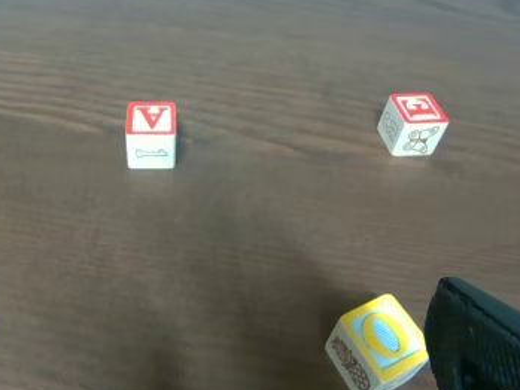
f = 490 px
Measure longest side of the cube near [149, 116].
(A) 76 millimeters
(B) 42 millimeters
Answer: B
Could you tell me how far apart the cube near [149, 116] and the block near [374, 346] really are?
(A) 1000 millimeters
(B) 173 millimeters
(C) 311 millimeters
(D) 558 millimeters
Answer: B
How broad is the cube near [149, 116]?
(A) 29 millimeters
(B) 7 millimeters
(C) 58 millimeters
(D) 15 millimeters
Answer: A
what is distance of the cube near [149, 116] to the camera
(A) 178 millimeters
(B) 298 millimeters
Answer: B
